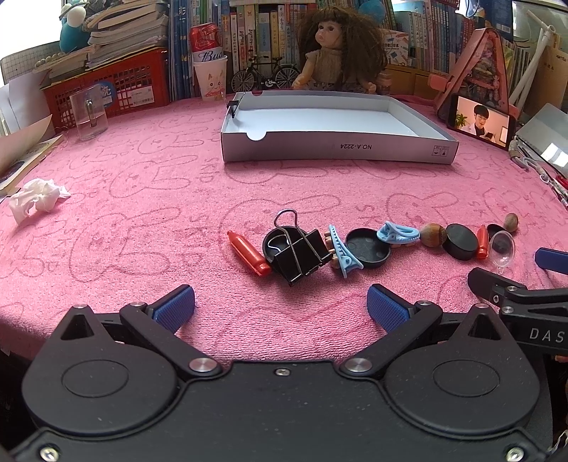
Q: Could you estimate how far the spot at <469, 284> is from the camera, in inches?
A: It's about 6.0 in away.
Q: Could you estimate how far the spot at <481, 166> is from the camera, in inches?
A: It's about 12.1 in away.
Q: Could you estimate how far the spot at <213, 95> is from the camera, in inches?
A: It's about 20.8 in away.
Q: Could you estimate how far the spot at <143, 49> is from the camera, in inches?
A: It's about 17.5 in away.
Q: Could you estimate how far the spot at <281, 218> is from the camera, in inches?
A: It's about 8.5 in away.
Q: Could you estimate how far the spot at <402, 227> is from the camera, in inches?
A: It's about 7.6 in away.
